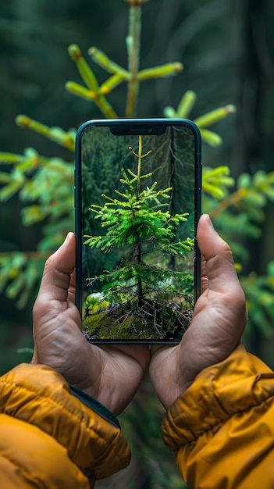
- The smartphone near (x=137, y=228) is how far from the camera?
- approximately 47.7 centimeters
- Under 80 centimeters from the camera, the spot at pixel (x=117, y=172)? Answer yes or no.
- yes
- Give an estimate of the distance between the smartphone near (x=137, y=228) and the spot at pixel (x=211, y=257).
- approximately 5.2 centimeters
